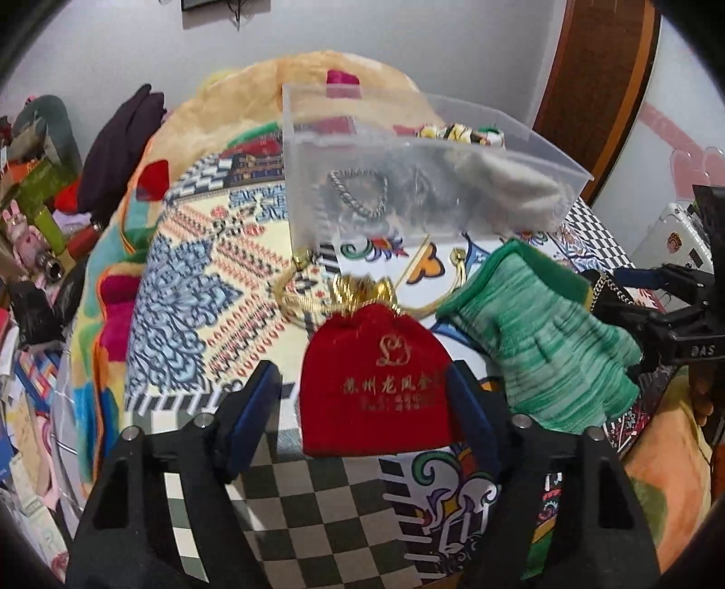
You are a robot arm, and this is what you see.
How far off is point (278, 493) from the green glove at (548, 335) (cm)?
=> I get 13.3cm.
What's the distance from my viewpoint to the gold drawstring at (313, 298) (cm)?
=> Roughly 15.1cm from the viewpoint.
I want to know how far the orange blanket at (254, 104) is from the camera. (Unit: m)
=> I'd estimate 0.467m.
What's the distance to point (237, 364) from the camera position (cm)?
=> Somewhere near 12.2cm.
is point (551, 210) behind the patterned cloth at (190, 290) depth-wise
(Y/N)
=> Y
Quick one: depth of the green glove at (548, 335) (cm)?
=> The camera is 10.1cm from the green glove at (548, 335).
